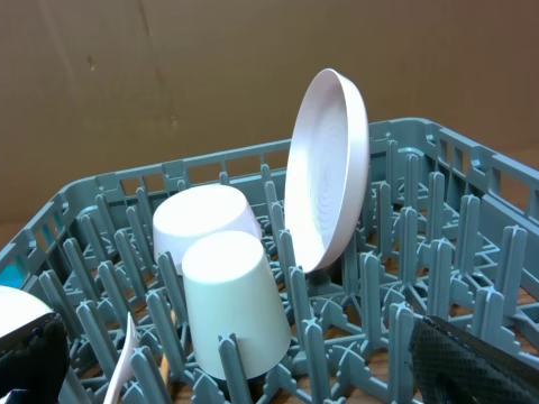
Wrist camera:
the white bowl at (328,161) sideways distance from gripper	right 8.4 centimetres
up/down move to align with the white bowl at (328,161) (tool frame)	down 4.1 centimetres
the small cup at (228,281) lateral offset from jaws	left 0.7 centimetres
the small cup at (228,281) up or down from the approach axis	down
